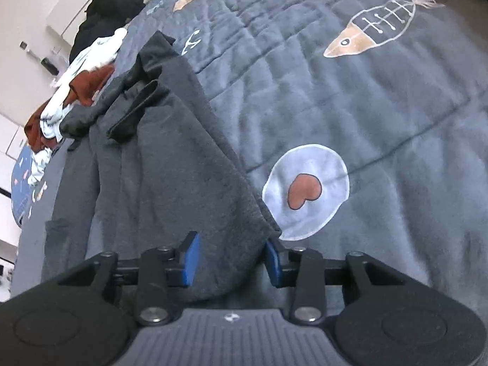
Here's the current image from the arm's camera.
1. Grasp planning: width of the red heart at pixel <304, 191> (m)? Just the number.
0.024
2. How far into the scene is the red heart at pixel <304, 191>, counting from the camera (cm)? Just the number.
16.2
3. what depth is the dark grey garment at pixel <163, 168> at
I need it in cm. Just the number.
20.9
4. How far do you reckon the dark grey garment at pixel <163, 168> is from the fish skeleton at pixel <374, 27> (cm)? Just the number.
22.0
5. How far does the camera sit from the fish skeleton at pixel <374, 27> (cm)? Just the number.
17.4
